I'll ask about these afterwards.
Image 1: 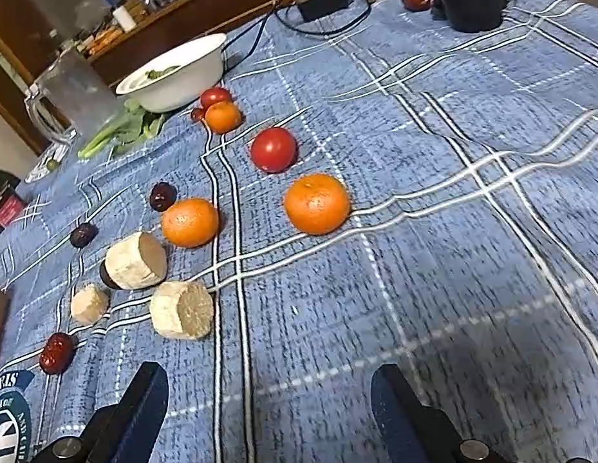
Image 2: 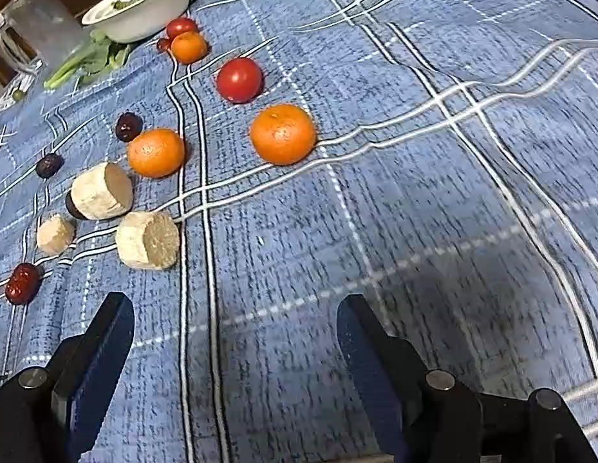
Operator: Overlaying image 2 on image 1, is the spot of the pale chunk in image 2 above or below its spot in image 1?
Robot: above
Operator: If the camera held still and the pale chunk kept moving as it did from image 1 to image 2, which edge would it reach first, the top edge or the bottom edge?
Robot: the top edge
